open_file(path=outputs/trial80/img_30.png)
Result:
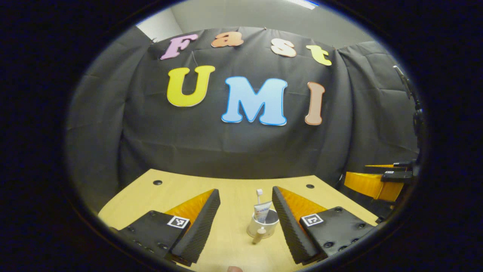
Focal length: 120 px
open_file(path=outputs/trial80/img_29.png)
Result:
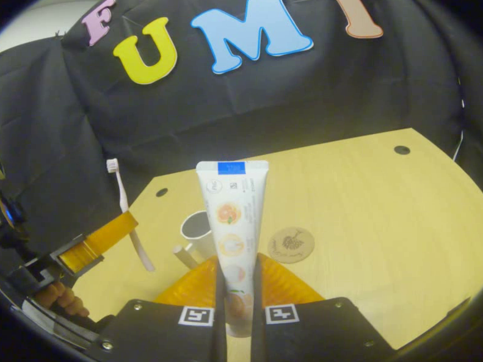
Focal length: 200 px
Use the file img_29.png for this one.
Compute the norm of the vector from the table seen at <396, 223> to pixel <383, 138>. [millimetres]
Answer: Approximately 417 mm
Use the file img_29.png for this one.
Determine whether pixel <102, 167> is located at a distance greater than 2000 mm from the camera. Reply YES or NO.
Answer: NO
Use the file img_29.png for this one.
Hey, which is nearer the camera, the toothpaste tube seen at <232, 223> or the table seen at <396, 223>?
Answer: The toothpaste tube
